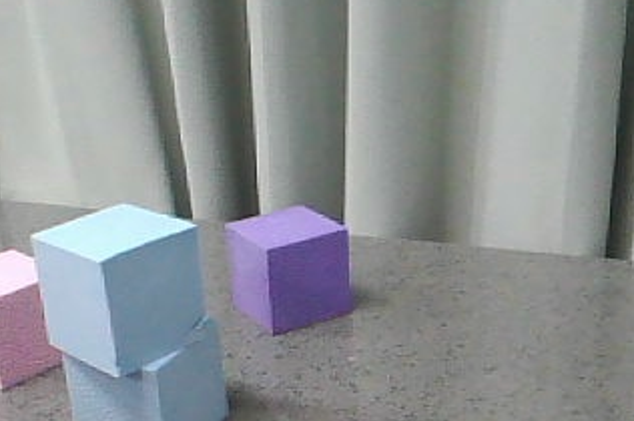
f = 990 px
need width of the purple cube @ (291, 253)
In meters, please. Use a full sentence. Measured across, the purple cube @ (291, 253) comes to 0.076 m.
Could you tell me the width of the blue block @ (121, 287)? In meters, please. Use a full sentence. The span of the blue block @ (121, 287) from edge to edge is 0.079 m.
Distance from camera: which is greater, the purple cube @ (291, 253) or the blue block @ (121, 287)? Use a full sentence. Given the purple cube @ (291, 253) and the blue block @ (121, 287), the farther one from the lens is the purple cube.
